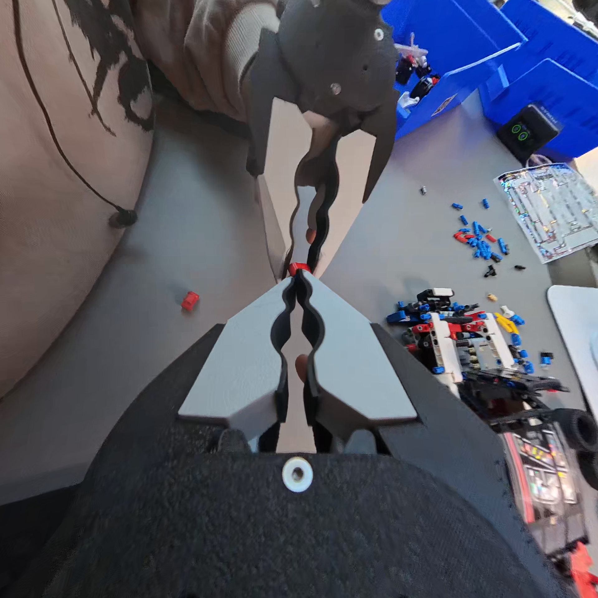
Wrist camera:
Question: From point (57, 502), how far is the printed sheet located at (550, 210) (m)? Tell me briefly.
Answer: Roughly 0.674 metres in a straight line.

Question: the depth at the printed sheet located at (550, 210) (m)? Tell me briefly.
Answer: 0.415 metres or so.

Question: camera to point (541, 386) distance pls
Report lengths in m. Tell me briefly.
Answer: Somewhere near 0.188 metres.

Question: I'd like the distance from the camera to point (71, 135). Report lengths in m. Tell me briefly.
Answer: 0.161 metres.

Question: If I'm looking through this camera, how far away is point (66, 102) (m)? Tell me briefly.
Answer: It's about 0.154 metres away.

Question: Camera-to-point (384, 339) range (m)? Tell me briefly.
Answer: I'd estimate 0.089 metres.

Question: How much farther from the viewer is point (593, 470) than point (57, 502) (m)? Tell me briefly.
Answer: It's 0.124 metres deeper.

Question: What depth would a depth sensor at the camera report for point (36, 259) (m)? Tell me briefly.
Answer: About 0.154 metres from the camera.

